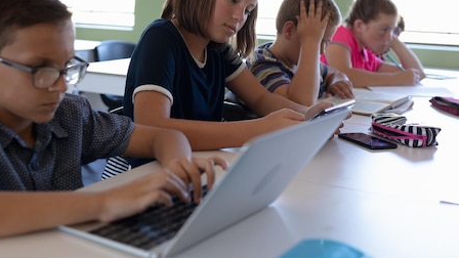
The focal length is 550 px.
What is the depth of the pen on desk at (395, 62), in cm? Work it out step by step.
Opposite edges: (384, 56), (403, 68)
True span ≈ 13.6 cm
Span in pixels = √((403 - 384)² + (68 - 56)²) = 22 px
Distance from the camera = focal length × true span / span in pixels = 550 × 13.6 / 22 = 340.0 cm
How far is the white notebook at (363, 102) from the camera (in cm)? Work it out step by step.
Opposite edges: (325, 98), (411, 98)
True span ≈ 30.4 cm
Span in pixels = 411 - 325 = 86 px
Distance from the camera = focal length × true span / span in pixels = 550 × 30.4 / 86 = 194.4 cm
